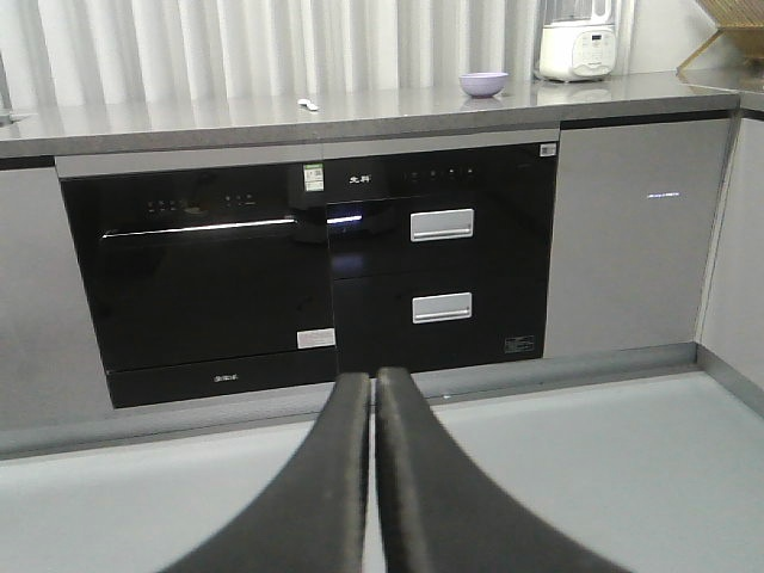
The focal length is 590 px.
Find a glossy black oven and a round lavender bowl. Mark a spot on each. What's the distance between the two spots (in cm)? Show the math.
Glossy black oven: pixel (204, 287), depth ≈ 145.3 cm
Round lavender bowl: pixel (485, 82), depth ≈ 155.9 cm
Gap in the image plane ≈ 88.5 cm
Depth gap = 155.9 − 145.3 = 10.6 cm
Straight-line distance = √(gap in the image plane² + depth gap²) = √(88.5² + 10.6²) = 89.1 cm
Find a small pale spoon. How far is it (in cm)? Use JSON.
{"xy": [308, 105], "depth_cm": 158.0}
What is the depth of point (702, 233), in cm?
161.1
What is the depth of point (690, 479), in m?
1.37
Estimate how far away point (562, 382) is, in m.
1.74
